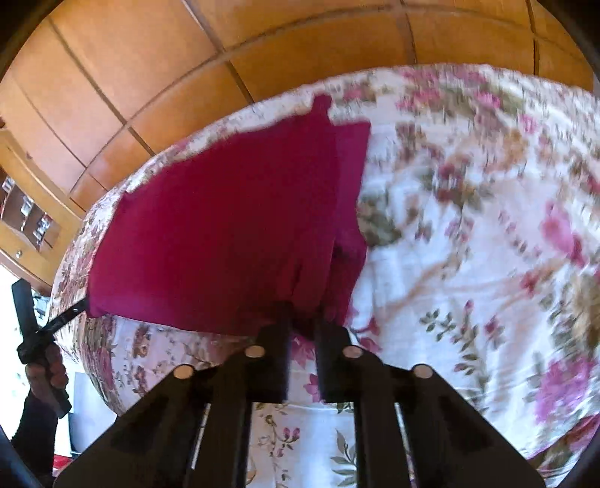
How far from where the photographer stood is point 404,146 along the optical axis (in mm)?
185

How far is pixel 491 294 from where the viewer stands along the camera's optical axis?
0.331 feet

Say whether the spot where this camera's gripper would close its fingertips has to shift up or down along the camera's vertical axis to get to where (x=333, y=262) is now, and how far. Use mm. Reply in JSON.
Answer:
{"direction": "up", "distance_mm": 30}

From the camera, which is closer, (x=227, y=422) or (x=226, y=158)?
(x=227, y=422)

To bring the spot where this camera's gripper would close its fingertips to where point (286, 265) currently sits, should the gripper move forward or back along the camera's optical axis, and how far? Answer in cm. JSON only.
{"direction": "forward", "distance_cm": 2.3}

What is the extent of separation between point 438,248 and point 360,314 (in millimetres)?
65

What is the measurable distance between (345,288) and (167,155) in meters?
0.498

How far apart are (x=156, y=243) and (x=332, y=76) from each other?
44.6 centimetres

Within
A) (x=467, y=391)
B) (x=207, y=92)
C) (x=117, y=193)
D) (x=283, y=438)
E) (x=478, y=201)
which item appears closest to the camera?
(x=467, y=391)

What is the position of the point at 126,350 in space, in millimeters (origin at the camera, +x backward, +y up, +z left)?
(-189, -113, 194)

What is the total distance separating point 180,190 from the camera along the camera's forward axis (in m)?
0.250

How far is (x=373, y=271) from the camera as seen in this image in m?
0.139

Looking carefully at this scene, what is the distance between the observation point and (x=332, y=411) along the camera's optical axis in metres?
0.107

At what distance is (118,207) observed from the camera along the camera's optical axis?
34.6 cm

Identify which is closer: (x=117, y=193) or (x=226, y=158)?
(x=226, y=158)

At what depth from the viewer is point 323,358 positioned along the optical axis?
7.8 cm

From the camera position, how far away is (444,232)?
0.132 meters

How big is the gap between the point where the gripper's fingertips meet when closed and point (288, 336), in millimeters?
40

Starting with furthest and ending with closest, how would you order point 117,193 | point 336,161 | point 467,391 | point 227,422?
1. point 117,193
2. point 336,161
3. point 467,391
4. point 227,422

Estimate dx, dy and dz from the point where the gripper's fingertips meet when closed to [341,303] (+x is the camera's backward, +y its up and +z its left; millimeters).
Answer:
(-2, 6, -24)

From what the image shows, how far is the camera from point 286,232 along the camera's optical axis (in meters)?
0.165

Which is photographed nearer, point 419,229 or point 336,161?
point 419,229

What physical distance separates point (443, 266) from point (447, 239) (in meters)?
0.021

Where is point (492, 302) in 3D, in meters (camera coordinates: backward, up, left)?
(-0.098, -0.030, -0.115)

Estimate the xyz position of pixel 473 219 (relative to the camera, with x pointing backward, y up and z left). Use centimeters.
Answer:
(-12.7, 2.3, -12.3)

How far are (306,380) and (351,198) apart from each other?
12.9 centimetres

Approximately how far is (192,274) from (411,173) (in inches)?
7.94
